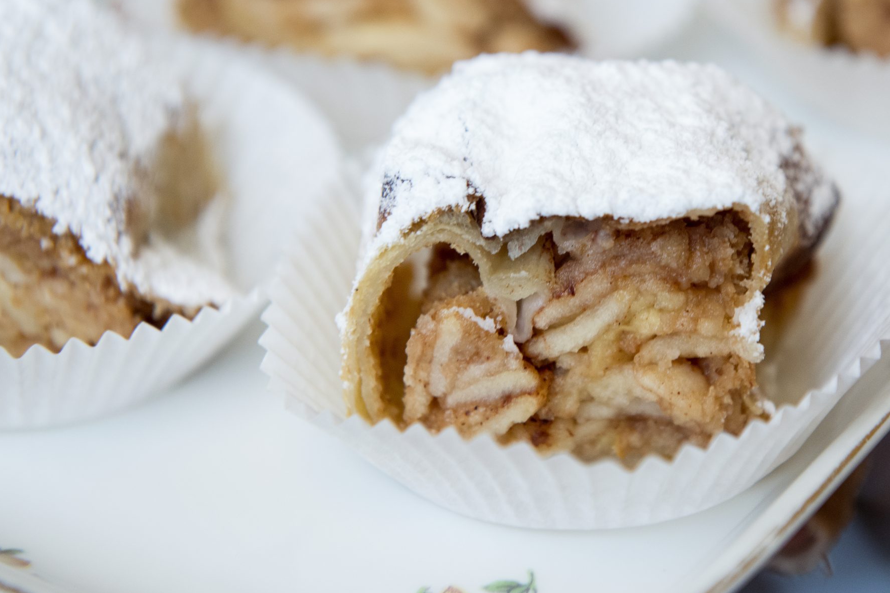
Looking at this photo, what's the depth of the white paper cupcake liner at pixel (600,490) (metres)?
Answer: 0.221
Would you mind estimating how wide the white paper cupcake liner at pixel (600,490) is (metres)?
Answer: 0.077
I'm curious how wide the sliced strudel piece at pixel (579,254) is. I need it in metres.
Answer: 0.053
Estimate the distance between the camera and the sliced strudel piece at pixel (579,254). I need it in metres.
Answer: 0.225
